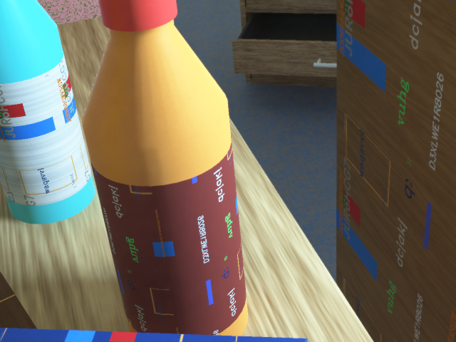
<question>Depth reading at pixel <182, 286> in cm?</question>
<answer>32.5 centimetres</answer>
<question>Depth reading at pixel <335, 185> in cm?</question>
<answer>169.6 centimetres</answer>
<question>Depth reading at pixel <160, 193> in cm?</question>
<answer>29.5 centimetres</answer>
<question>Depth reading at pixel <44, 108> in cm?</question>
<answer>41.9 centimetres</answer>
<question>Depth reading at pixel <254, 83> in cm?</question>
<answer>216.1 centimetres</answer>
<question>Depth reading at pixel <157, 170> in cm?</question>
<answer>28.9 centimetres</answer>
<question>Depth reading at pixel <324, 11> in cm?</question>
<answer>197.5 centimetres</answer>
